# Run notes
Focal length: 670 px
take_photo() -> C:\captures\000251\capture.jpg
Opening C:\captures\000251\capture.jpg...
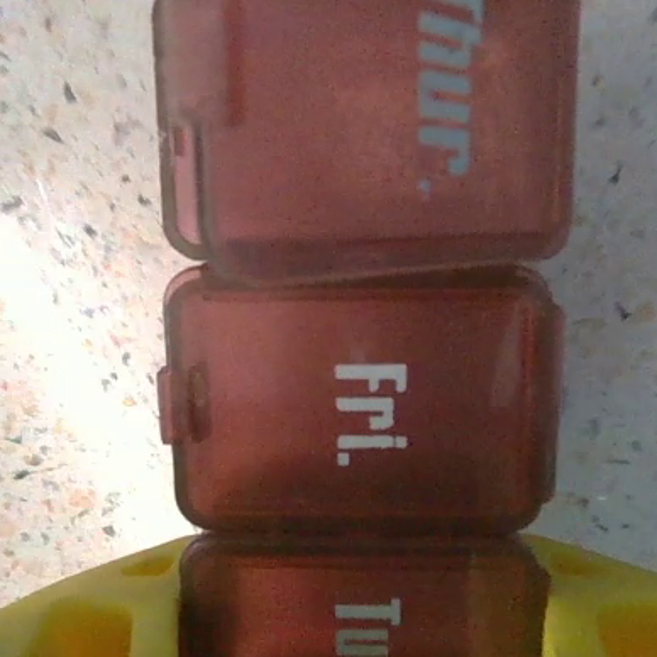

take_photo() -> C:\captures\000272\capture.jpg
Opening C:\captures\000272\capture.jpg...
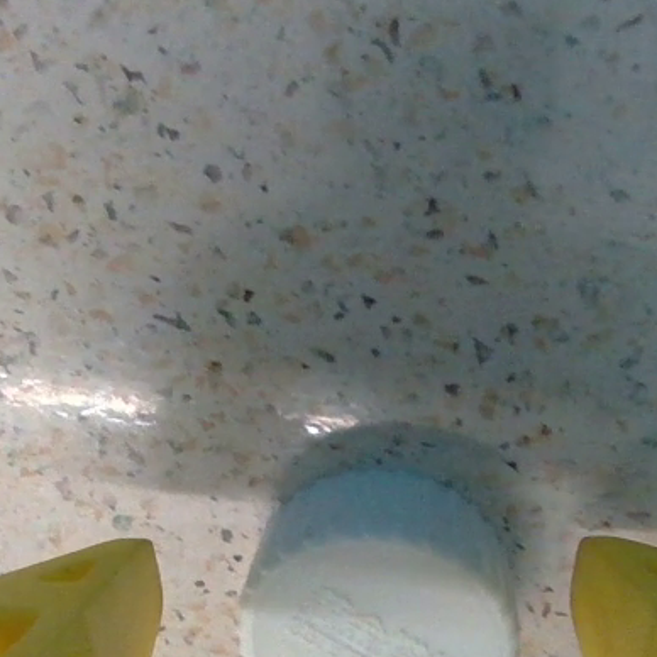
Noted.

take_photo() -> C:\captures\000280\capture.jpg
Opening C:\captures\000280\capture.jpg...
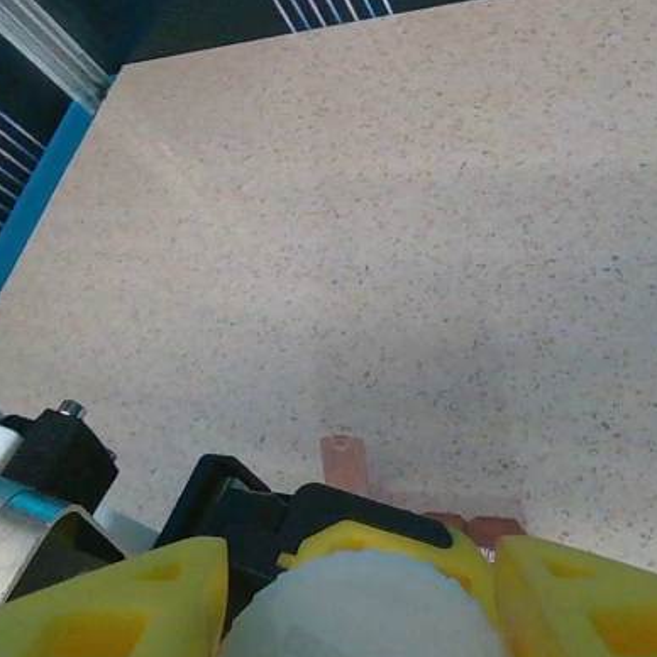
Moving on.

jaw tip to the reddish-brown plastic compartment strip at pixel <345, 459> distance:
285 mm
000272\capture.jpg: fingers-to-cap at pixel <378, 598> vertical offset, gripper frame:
3 mm down
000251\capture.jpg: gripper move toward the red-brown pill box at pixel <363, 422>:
0 mm to the left; 34 mm up; 12 mm back
